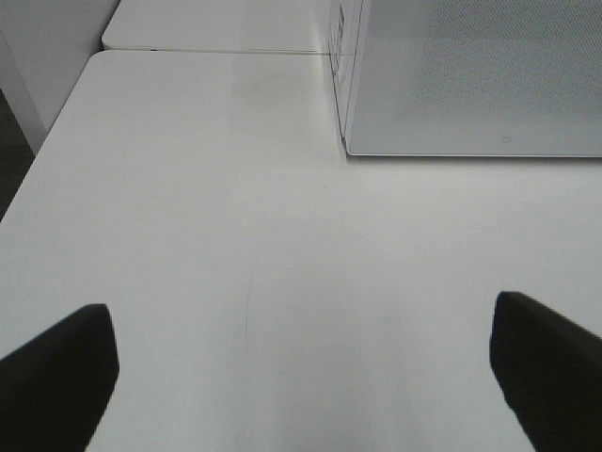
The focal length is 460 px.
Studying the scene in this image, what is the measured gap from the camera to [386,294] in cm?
41.7

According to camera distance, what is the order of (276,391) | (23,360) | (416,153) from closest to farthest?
(23,360) → (276,391) → (416,153)

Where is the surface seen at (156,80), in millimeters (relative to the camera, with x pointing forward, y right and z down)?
(647, -198, -173)

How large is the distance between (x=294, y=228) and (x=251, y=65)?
1.044 feet

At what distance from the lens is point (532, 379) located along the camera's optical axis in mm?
103

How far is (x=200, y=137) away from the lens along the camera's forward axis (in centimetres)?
56.5

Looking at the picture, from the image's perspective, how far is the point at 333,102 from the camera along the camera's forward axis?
0.622 metres

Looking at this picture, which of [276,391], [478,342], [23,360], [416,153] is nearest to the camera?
[23,360]

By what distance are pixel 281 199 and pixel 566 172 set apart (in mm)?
327

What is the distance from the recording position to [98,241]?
0.450 meters

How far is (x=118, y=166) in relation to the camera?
0.525m

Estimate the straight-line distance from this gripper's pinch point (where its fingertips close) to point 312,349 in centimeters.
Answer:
27.1

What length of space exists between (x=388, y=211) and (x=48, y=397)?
42.2 cm

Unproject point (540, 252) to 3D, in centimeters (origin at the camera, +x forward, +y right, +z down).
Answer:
(45.4, 23.4, 4.6)

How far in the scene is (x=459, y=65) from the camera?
0.444m

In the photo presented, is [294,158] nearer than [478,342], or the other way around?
[478,342]

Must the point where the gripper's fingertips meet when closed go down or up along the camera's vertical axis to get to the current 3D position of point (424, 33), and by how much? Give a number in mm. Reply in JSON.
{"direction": "up", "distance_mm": 186}

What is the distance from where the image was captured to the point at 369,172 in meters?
0.526

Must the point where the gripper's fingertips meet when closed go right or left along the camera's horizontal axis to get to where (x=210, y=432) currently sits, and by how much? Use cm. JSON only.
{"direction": "left", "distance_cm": 6.3}

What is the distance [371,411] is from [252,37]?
587 mm

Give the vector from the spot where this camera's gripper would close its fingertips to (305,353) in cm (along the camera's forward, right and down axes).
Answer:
(25.5, 0.5, 8.8)

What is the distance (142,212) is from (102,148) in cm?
12.2

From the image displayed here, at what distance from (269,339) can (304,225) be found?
0.423ft

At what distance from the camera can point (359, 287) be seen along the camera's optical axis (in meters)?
0.421

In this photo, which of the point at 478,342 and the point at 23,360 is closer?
the point at 23,360

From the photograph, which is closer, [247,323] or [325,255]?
[247,323]

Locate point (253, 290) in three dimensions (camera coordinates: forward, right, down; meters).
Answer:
(0.416, -0.041, 0.076)
